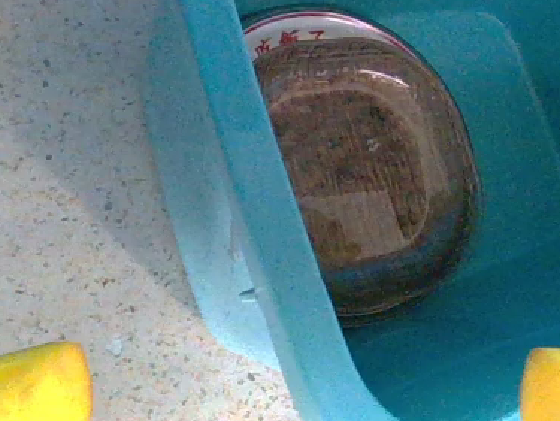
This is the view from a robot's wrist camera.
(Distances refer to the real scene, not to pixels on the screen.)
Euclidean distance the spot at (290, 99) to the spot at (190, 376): 153 mm
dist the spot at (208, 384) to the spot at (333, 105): 163 mm
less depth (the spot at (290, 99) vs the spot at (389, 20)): The spot at (290, 99)
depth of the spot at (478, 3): 409 mm
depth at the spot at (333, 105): 319 mm
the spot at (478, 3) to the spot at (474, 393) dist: 322 mm
